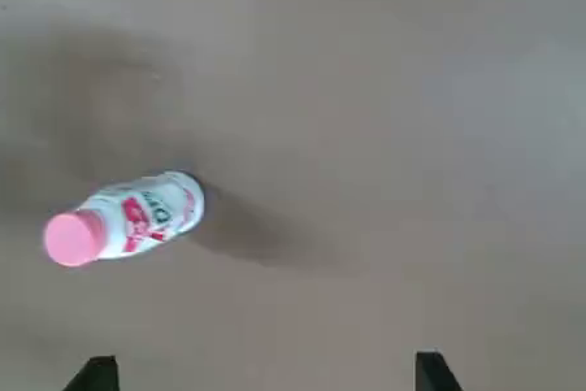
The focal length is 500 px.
Does the pink cap near 73,234 appear on the left or right relative to the tool tip?
(A) left
(B) right
(A)
Does the bottle near 134,217 appear on the left or right relative to the tool tip?
(A) right
(B) left
(B)
Along the gripper's pointing direction, would the bottle near 134,217 lie beyond a 40cm advance?
(A) No
(B) Yes
(A)
How far forward, along the gripper's axis, is the pink cap near 73,234 from the tips of the jaws?
(A) 33cm
(B) 20cm
(C) 7cm
(D) 12cm
(B)
